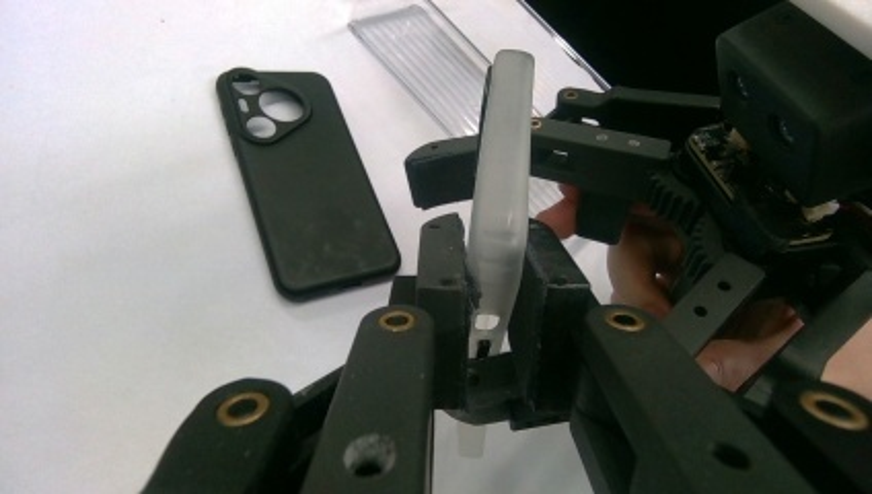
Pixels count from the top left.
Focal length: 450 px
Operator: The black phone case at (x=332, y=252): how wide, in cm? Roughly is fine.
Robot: about 7cm
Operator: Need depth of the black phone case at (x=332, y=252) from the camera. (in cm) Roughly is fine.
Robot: about 26cm
